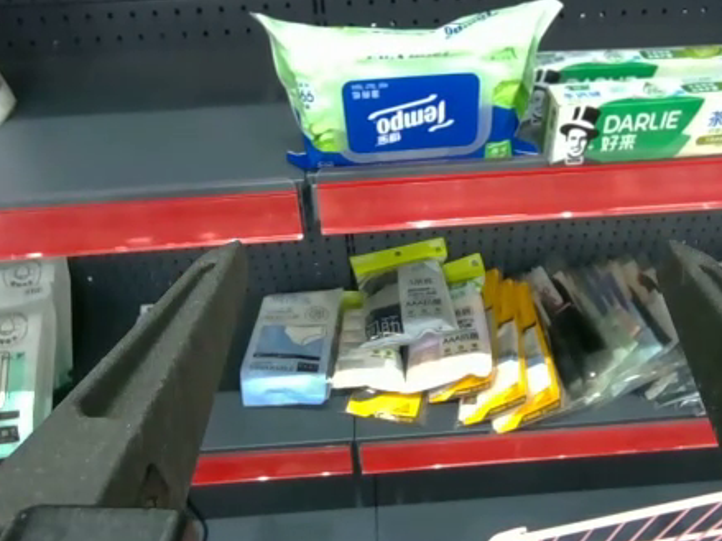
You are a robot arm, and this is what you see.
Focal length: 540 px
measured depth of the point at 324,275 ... 88.8 centimetres
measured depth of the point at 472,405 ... 72.1 centimetres
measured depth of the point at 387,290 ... 80.4 centimetres
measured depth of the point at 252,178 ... 42.2 centimetres
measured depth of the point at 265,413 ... 76.5 centimetres
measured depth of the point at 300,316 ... 82.8 centimetres
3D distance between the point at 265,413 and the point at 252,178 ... 43.8 centimetres
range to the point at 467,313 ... 77.8 centimetres
